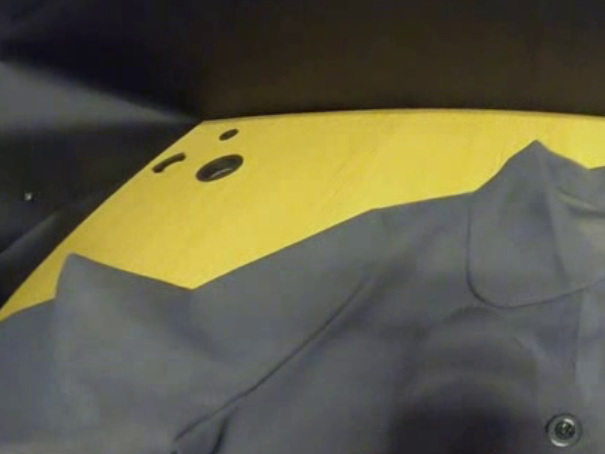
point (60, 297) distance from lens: 26.9 cm
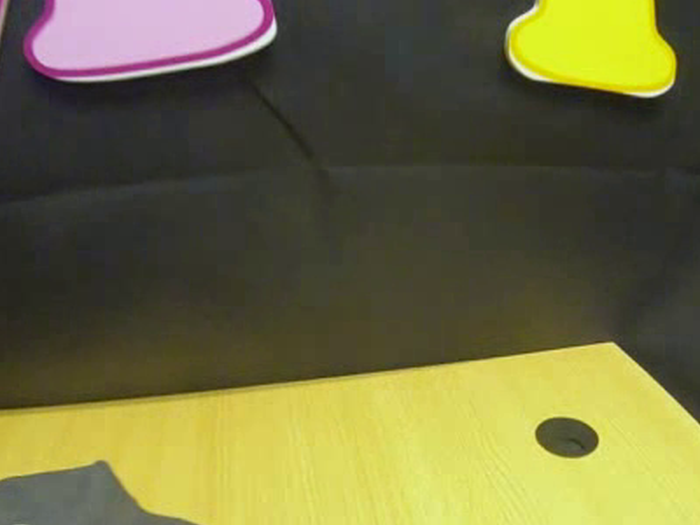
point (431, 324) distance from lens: 49.2 cm
